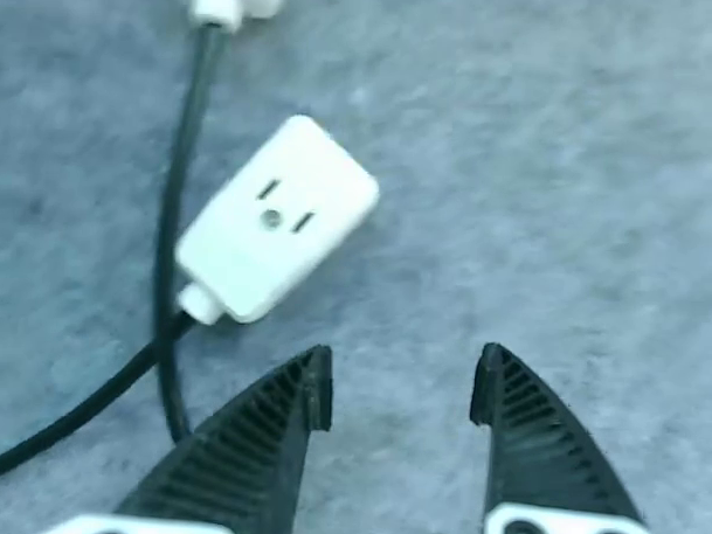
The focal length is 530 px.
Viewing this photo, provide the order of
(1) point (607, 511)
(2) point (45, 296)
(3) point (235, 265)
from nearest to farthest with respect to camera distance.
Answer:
(1) point (607, 511)
(3) point (235, 265)
(2) point (45, 296)

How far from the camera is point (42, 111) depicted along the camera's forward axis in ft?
0.49

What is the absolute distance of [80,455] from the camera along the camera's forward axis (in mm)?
152

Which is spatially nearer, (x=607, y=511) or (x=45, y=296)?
(x=607, y=511)

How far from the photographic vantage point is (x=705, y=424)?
0.15 metres

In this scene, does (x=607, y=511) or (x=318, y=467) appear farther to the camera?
(x=318, y=467)

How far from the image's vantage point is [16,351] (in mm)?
151

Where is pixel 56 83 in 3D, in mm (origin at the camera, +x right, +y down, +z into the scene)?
(-83, -51, 149)

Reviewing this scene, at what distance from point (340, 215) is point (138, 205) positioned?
60 mm

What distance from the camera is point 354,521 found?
0.15m

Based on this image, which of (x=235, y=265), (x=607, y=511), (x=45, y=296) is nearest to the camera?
(x=607, y=511)

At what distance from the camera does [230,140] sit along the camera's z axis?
0.15m

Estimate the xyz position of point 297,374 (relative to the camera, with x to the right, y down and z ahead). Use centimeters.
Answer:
(-1.3, 2.3, 11.5)

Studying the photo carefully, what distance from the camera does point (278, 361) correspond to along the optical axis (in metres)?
0.15

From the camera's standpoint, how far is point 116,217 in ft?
0.49

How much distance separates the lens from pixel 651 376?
0.15 metres

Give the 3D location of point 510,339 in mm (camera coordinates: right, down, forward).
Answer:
(44, 21, 148)

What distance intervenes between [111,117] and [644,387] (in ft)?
0.55

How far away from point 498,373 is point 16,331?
0.13 meters

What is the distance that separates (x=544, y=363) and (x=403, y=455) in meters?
0.05

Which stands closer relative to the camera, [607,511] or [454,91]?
[607,511]

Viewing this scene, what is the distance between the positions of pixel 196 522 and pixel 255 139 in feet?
0.33

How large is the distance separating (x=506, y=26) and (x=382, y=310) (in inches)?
3.42
